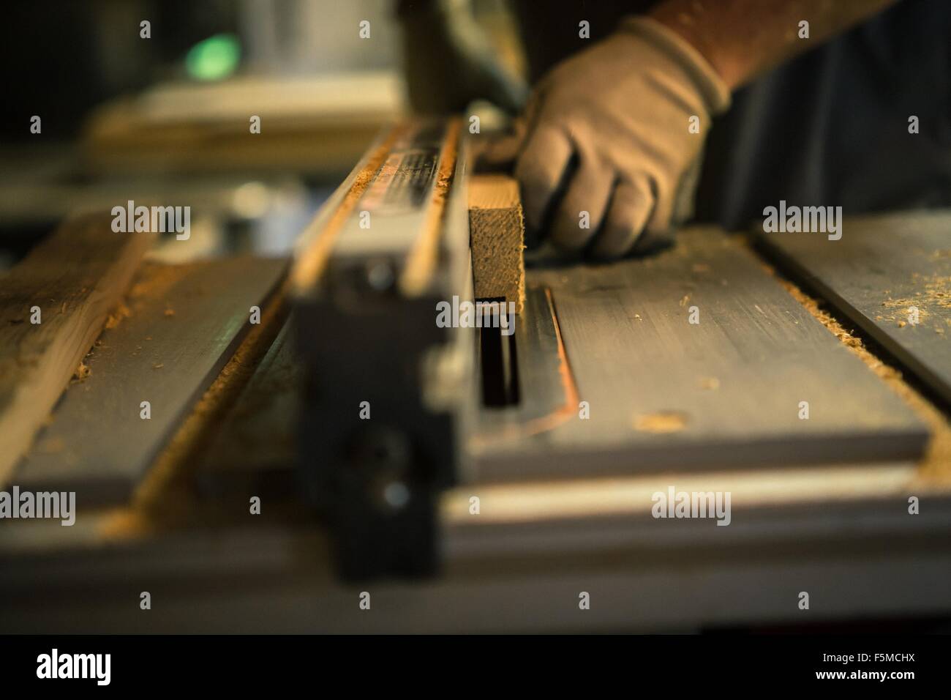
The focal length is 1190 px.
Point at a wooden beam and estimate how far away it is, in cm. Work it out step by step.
Location: (497, 238)
Edge pixels: (491, 174), (516, 313)
Span in the image = sqrt((516 - 491)**2 + (313 - 174)**2) = 141 px
True span ~ 8.3 cm
Depth = focal length * true span / span in the image = 1190 * 8.3 / 141 = 70.0 cm
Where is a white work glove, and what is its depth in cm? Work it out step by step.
Location: (618, 139)
Edge pixels: (561, 247), (675, 34)
Span in the image = sqrt((675 - 561)**2 + (247 - 34)**2) = 242 px
True span ~ 16.1 cm
Depth = focal length * true span / span in the image = 1190 * 16.1 / 242 = 79.2 cm
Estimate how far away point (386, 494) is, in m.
0.530
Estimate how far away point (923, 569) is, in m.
0.555
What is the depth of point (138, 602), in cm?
55.7
